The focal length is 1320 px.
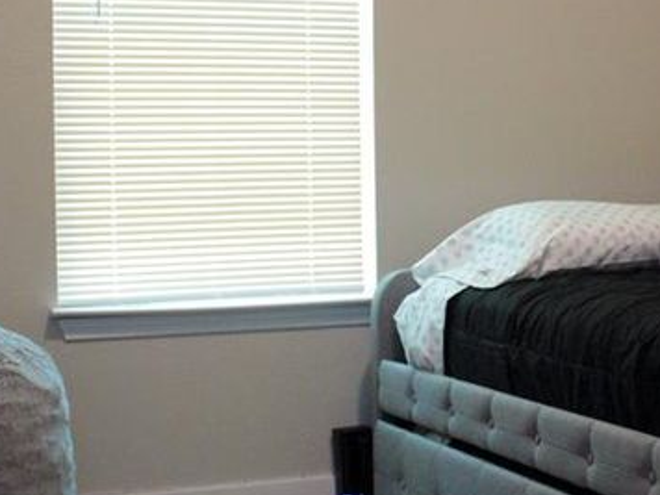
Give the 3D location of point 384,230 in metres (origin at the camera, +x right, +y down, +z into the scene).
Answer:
(0.15, -0.04, 3.56)

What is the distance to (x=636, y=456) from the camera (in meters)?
2.21

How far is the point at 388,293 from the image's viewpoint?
3.36m

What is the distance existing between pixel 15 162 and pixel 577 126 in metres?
1.55

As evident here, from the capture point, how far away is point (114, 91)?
11.2ft

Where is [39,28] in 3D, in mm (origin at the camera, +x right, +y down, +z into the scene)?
(-692, -525, 3256)

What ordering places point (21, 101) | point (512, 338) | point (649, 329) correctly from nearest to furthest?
point (649, 329), point (512, 338), point (21, 101)

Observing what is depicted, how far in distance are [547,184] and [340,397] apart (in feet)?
2.79

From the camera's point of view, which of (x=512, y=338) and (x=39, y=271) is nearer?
(x=512, y=338)

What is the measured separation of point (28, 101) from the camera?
326cm

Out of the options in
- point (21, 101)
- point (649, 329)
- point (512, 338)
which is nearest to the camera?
point (649, 329)

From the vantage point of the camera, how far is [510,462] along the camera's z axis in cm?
276

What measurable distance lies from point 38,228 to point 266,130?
659 millimetres

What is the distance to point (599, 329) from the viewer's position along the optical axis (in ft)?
7.99

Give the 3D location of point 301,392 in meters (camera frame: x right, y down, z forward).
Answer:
(-0.07, 0.39, 3.52)

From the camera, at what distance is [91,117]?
3394 mm

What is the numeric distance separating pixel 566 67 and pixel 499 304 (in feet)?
3.76

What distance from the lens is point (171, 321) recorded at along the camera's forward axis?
339cm

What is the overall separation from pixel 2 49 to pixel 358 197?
3.28ft

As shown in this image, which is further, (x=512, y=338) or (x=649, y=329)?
(x=512, y=338)

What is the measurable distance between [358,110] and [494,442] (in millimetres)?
1222

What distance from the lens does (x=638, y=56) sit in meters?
3.81
